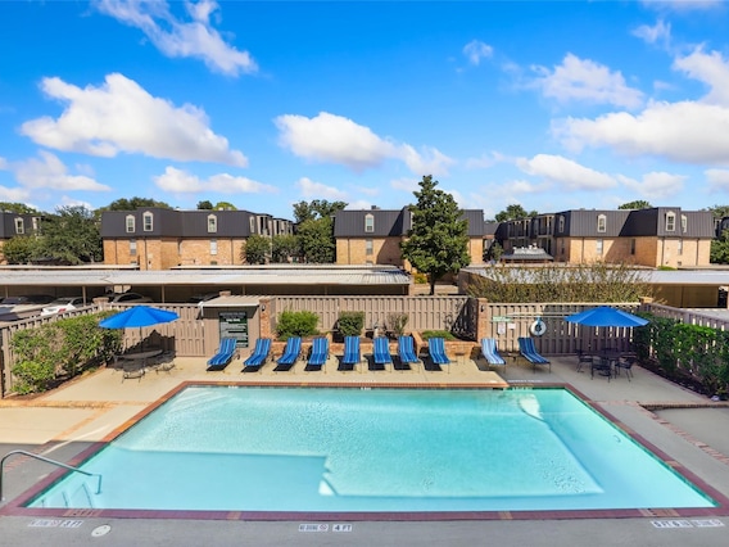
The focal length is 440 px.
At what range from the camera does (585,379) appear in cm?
1261

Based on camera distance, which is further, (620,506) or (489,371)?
(489,371)

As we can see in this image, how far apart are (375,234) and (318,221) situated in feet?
32.2

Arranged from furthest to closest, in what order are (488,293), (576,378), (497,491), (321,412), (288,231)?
(288,231)
(488,293)
(576,378)
(321,412)
(497,491)

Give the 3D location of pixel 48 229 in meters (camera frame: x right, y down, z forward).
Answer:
(-33.71, -4.72, 46.91)

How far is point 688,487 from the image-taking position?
6965mm

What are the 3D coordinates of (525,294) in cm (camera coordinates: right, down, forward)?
(643, 85, 1733)

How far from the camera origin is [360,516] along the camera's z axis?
6290 mm

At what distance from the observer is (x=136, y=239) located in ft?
141

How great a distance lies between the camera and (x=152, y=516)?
6306 mm

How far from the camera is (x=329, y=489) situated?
7.33 metres

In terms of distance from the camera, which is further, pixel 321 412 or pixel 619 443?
pixel 321 412

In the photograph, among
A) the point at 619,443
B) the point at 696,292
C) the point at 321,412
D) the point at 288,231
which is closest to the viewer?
the point at 619,443

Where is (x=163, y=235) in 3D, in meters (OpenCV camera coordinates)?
(-19.63, -3.70, 42.89)

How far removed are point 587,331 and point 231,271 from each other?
735 inches

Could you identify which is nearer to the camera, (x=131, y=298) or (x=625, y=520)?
(x=625, y=520)

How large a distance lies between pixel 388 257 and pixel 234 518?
38.6m

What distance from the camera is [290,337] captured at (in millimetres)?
15611

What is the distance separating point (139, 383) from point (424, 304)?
10.0 metres

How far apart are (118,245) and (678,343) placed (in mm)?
46116

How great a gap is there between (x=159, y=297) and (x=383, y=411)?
59.8 feet

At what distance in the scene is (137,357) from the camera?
1320 centimetres

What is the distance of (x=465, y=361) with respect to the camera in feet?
47.5
